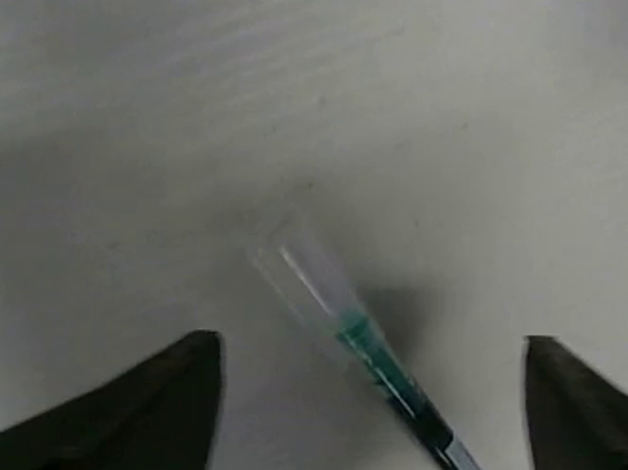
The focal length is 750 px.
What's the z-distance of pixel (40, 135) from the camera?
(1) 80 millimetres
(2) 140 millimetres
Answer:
2
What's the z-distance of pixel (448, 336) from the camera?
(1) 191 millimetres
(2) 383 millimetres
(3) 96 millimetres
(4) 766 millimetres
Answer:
1
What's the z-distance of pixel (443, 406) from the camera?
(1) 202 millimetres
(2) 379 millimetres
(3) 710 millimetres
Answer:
1
